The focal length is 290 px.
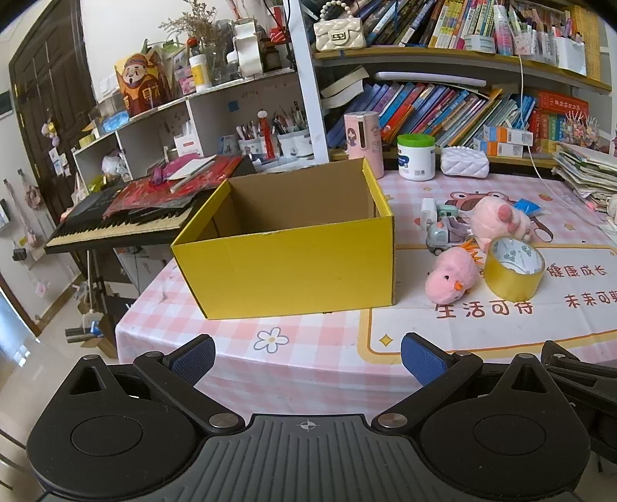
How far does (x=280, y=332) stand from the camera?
0.33 m

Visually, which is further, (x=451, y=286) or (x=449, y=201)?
(x=449, y=201)

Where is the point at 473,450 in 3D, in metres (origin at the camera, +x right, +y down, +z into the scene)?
(0.035, 0.039, 0.044)

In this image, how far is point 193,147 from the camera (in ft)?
2.90

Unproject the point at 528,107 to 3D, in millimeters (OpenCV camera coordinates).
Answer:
(631, -457, 551)

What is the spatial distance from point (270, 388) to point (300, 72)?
0.69 meters

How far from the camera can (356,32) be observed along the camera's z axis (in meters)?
0.51

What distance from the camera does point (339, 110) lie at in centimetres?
73.0

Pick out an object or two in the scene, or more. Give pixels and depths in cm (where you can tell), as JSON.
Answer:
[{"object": "small toy car", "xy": [443, 231], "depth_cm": 37.3}, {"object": "pink chick plush", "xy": [451, 276], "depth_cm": 29.4}, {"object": "pink pig plush", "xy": [499, 222], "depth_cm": 33.8}, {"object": "yellow tape roll", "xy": [515, 268]}, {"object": "keyboard", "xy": [115, 228], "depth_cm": 70.6}, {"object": "open yellow cardboard box", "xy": [292, 266], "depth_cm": 30.7}]

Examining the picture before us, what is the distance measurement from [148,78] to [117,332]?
84.8 centimetres

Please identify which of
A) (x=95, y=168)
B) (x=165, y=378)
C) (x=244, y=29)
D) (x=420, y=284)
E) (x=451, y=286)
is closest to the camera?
(x=165, y=378)

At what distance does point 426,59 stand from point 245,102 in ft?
2.20

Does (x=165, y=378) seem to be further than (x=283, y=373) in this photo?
No

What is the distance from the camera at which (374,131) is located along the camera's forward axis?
1.945 ft

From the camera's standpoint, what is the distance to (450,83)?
589 millimetres

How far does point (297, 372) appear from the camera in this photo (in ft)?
0.94

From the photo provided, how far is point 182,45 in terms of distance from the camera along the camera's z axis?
78.3cm

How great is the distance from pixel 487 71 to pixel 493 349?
2.591 ft
